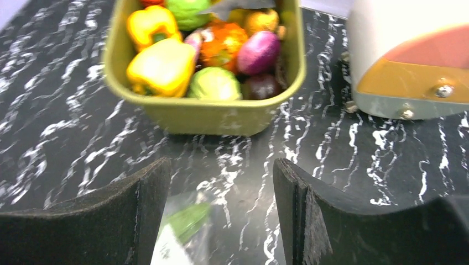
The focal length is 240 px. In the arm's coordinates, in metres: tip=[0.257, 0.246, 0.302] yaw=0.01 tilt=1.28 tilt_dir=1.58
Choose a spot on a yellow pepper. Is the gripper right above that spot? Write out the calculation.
Yellow pepper: at (161, 66)
Going straight down, the gripper lands at: (229, 209)
Error right in the picture ≈ -0.084 m
Error up in the picture ≈ 0.163 m
Picture right, in the arm's axes = (cos(yaw), sin(yaw)) = (cos(0.01), sin(0.01)) = (1.000, 0.010)
Picture up, in the arm's axes = (-sin(yaw), cos(yaw)) = (-0.010, 1.000)
Move = error right * picture right + error up * picture up = -0.084 * (1.000, 0.010) + 0.163 * (-0.010, 1.000) = (-0.086, 0.162) m
Goal = tip + move = (0.257, 0.246) + (-0.086, 0.162) = (0.171, 0.408) m
Length of the move = sqrt((-0.086)^2 + 0.162^2) = 0.183 m
Lined up (within 0.02 m)? 0.183 >= 0.02, so no
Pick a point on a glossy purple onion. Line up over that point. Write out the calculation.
Glossy purple onion: at (258, 54)
Going straight down, the gripper lands at: (229, 209)
Error right in the picture ≈ 0.046 m
Error up in the picture ≈ 0.205 m
Picture right, in the arm's axes = (cos(yaw), sin(yaw)) = (cos(0.01), sin(0.01)) = (1.000, 0.010)
Picture up, in the arm's axes = (-sin(yaw), cos(yaw)) = (-0.010, 1.000)
Move = error right * picture right + error up * picture up = 0.046 * (1.000, 0.010) + 0.205 * (-0.010, 1.000) = (0.044, 0.205) m
Goal = tip + move = (0.257, 0.246) + (0.044, 0.205) = (0.301, 0.451) m
Length of the move = sqrt(0.044^2 + 0.205^2) = 0.210 m
Lined up to begin with (within 0.02 m)? 0.210 >= 0.02, so no
